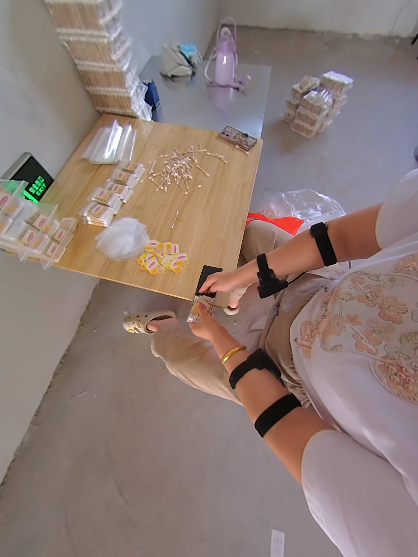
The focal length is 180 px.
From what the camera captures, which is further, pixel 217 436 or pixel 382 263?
pixel 217 436

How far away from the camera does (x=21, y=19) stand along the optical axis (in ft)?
1.967

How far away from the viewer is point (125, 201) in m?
0.661

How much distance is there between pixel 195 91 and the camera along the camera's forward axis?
108.9 cm

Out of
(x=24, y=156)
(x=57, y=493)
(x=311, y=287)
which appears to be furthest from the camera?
(x=57, y=493)

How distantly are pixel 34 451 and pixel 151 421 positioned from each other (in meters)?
0.507

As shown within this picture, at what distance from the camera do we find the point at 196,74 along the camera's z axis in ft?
3.622

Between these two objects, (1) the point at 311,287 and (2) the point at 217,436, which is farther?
(2) the point at 217,436

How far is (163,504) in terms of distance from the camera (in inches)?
30.23

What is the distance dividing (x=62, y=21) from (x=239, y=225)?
91.5 centimetres

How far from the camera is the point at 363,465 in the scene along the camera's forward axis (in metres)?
0.159

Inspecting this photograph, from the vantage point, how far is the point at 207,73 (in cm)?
101.9

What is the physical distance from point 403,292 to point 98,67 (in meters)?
1.165

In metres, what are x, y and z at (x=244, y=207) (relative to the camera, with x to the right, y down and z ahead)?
(0.130, -0.263, 0.661)

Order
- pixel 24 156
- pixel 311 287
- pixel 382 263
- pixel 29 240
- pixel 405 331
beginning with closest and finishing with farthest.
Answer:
pixel 405 331, pixel 382 263, pixel 311 287, pixel 29 240, pixel 24 156

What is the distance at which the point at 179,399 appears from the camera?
34.93 inches

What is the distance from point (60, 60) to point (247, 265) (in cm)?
108.6

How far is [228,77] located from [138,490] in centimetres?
214.1

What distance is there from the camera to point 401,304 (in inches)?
6.85

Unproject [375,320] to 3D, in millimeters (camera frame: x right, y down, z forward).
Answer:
(174, 44, 187)

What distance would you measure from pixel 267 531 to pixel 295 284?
109.6cm

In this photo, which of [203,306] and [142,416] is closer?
[203,306]

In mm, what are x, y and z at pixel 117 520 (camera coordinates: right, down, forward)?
(-374, 991, 730)
